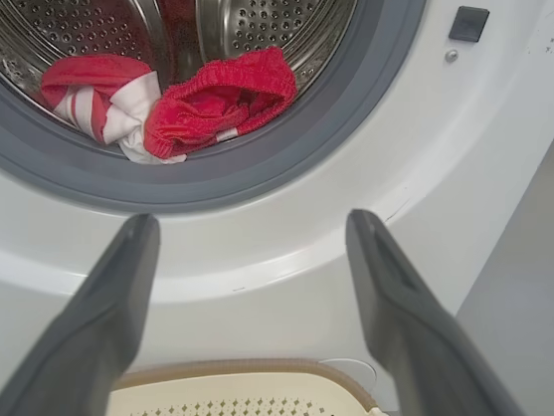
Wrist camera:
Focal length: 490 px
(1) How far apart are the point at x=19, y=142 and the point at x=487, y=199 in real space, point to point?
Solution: That's roughly 35.4 centimeters.
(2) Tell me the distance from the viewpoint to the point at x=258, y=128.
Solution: The depth is 39.5 centimeters.
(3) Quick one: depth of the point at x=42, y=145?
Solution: I'd say 33.4 centimeters.
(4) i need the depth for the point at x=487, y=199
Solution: Roughly 39.4 centimeters.
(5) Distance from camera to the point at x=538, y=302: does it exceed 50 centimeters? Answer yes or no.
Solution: Yes
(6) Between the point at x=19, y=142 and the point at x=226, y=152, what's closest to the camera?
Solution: The point at x=19, y=142 sits closer.
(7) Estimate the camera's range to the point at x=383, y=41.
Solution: About 31.5 centimeters.
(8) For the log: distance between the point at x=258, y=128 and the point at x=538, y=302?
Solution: About 66.8 centimeters.
